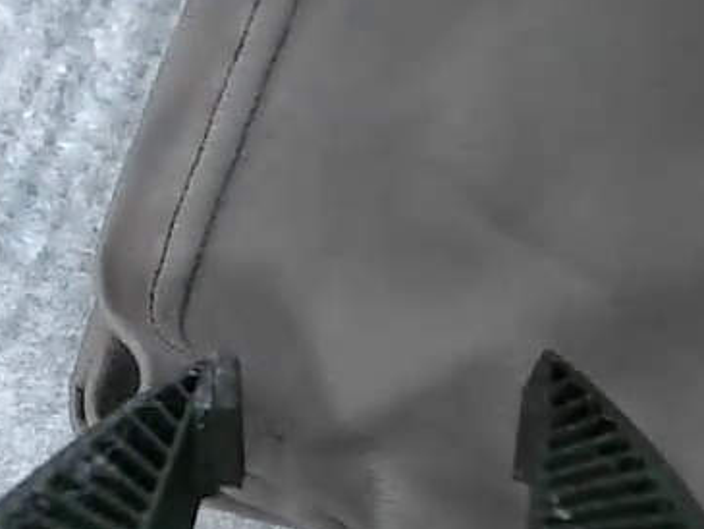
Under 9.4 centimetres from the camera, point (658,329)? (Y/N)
N
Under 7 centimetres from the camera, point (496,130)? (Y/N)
N
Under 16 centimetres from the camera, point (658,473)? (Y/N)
Y
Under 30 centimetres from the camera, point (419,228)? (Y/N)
Y
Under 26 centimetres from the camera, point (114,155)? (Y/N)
Y
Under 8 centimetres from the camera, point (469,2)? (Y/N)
N
